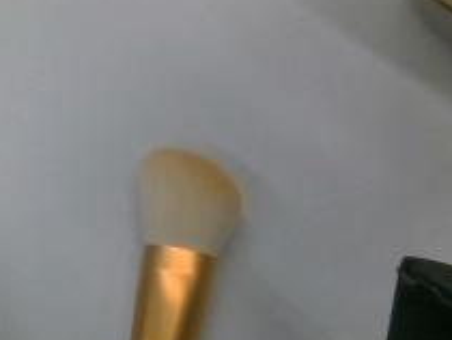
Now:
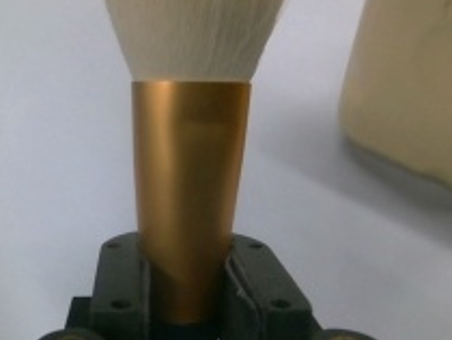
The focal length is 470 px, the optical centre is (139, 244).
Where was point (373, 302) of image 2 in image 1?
[420, 208]
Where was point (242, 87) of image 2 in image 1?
on the gripper
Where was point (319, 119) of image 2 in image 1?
out of view
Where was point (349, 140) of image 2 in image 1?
out of view
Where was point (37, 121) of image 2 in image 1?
out of view
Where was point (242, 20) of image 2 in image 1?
moved
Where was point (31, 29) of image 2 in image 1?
out of view
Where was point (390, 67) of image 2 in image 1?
out of view
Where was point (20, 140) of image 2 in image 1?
out of view
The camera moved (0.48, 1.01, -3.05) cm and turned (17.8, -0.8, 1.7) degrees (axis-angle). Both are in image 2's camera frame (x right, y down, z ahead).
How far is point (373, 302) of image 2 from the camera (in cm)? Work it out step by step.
Same point in image 1: (420, 208)
Lens distortion: small
Corrected for the turn = (420, 208) rotated by (-17.8, 0.8, -1.7) degrees = (436, 348)
Parallax in x = 436 - 373 = 63 px
Pixels from centre = 436 - 139 = 297 px
Depth = (focal length × move right - pixels from centre × move ahead) / parallax = (470 × 0.48 - 297 × (-3.05)) / 63 = (225.6 - (-905.85)) / 63 = 1131.45 / 63 = 18.0 cm
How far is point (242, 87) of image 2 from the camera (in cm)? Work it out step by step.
Same point in image 1: it moves with the camera, so can't triangulate
Depth ≈ 6.8 cm
